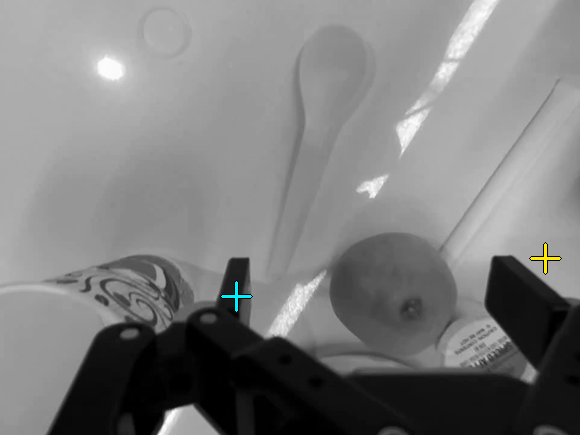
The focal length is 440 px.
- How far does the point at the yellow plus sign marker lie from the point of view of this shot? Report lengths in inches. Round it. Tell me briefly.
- Around 10 in.
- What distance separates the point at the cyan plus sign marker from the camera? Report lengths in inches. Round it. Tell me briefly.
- About 5 in from the camera.
